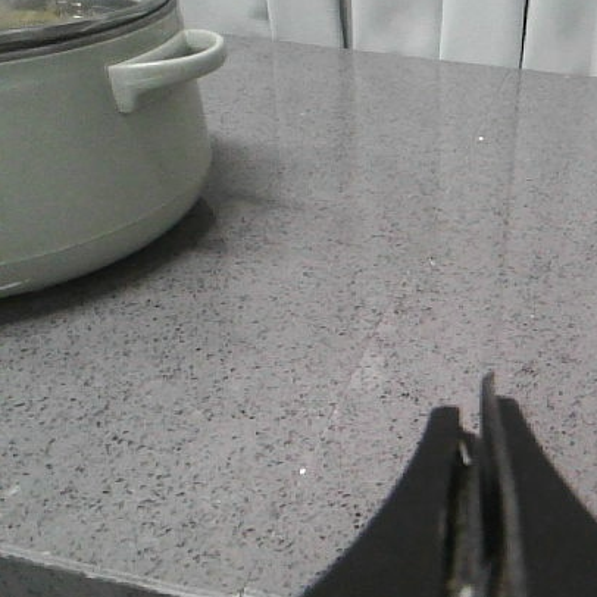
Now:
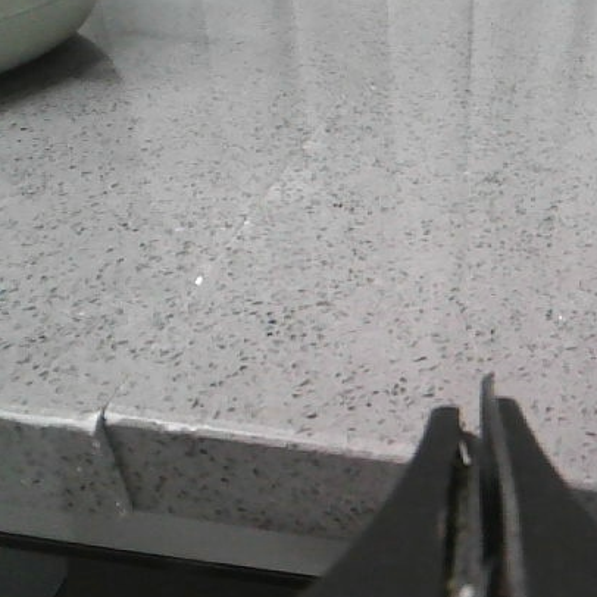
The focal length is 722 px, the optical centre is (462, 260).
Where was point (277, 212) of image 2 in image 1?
[358, 401]
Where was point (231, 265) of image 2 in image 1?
[325, 456]
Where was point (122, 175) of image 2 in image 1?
[238, 359]
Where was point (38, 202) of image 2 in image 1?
[176, 386]
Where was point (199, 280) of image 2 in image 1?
[302, 470]
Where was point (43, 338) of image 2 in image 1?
[193, 524]
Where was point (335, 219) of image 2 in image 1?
[404, 410]
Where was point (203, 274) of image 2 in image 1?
[305, 464]
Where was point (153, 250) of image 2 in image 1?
[266, 439]
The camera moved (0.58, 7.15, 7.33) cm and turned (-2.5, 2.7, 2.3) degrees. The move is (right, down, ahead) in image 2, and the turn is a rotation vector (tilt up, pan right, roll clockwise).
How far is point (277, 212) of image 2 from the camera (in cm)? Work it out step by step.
Same point in image 1: (358, 401)
Lens distortion: small
Without the rotation = (358, 401) rotated by (2.5, -2.7, -2.3) degrees = (329, 374)
Parallax in y = 374 - 212 = 162 px
Pixels from centre = 374 - 260 = 114 px
Depth = (focal length * move down - pixels from centre * move ahead) / parallax = (722 * 7.15 - 114 * 7.33) / 162 = (5162.3 - 835.62) / 162 = 4326.68 / 162 = 26.7 cm
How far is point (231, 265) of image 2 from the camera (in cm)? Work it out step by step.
Same point in image 1: (325, 456)
Lens distortion: small
Without the rotation = (325, 456) rotated by (2.5, -2.7, -2.3) degrees = (299, 430)
Parallax in y = 430 - 265 = 165 px
Pixels from centre = 430 - 260 = 170 px
Depth = (focal length * move down - pixels from centre * move ahead) / parallax = (722 * 7.15 - 170 * 7.33) / 165 = (5162.3 - 1246.1) / 165 = 3916.2 / 165 = 23.7 cm
